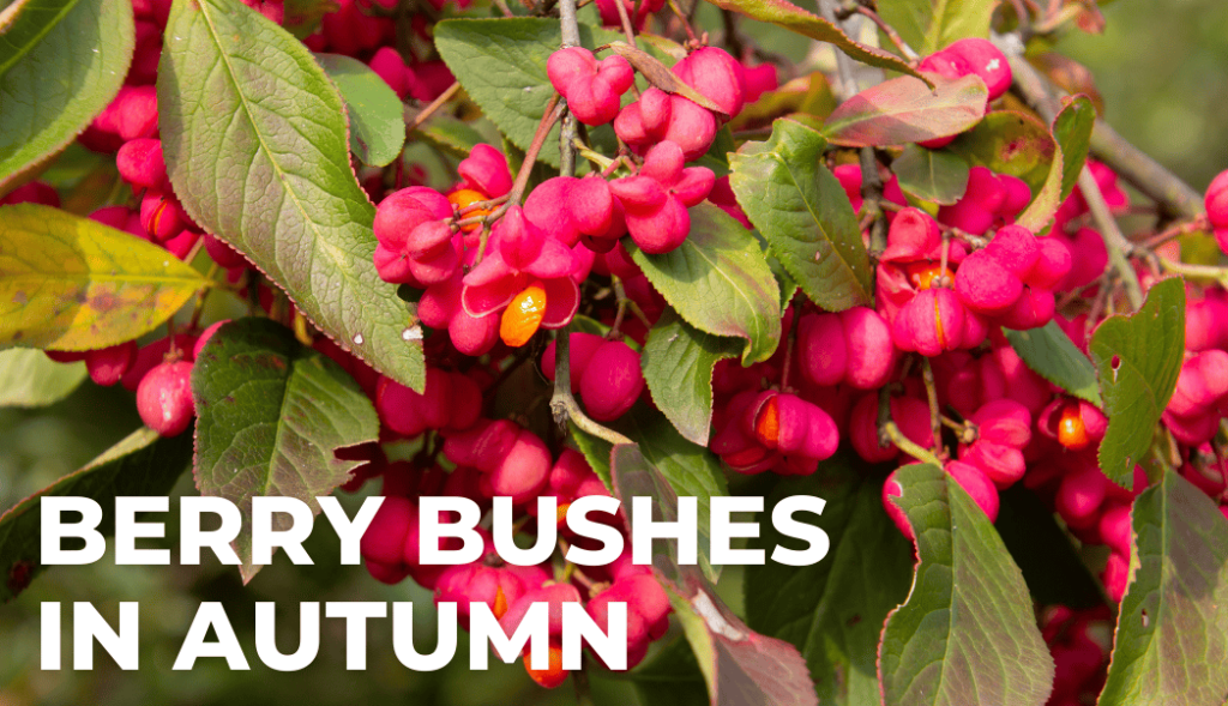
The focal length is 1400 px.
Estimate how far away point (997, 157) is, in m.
0.244
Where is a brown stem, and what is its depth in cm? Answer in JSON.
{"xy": [932, 404], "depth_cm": 23.0}
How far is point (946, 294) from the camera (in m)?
0.214
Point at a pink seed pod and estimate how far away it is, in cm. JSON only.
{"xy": [590, 83], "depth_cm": 19.4}
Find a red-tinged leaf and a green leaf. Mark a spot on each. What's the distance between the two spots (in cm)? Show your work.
Red-tinged leaf: at (907, 112), depth ≈ 22.8 cm
Green leaf: at (272, 421), depth ≈ 21.5 cm
Offset in the image plane ≈ 11.2 cm
Depth offset = 22.8 - 21.5 = 1.3 cm
Total distance = √(offset in the image plane² + depth offset²) = √(11.2² + 1.3²) = 11.3 cm
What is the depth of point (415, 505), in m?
0.232
